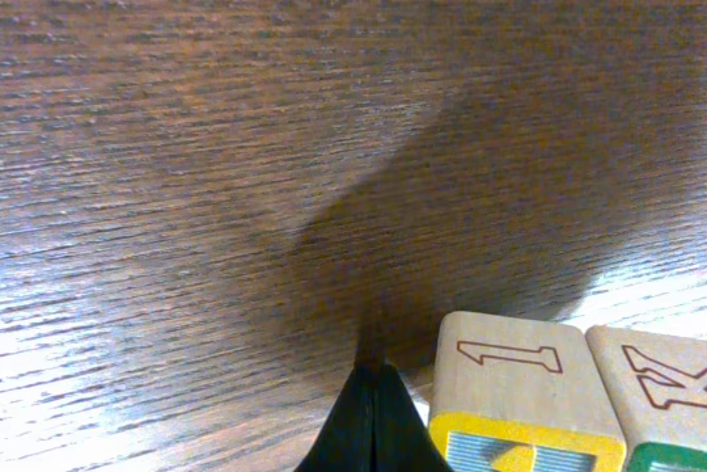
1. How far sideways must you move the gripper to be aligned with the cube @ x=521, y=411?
Right by 0.026 metres
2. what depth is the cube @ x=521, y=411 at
0.073 metres
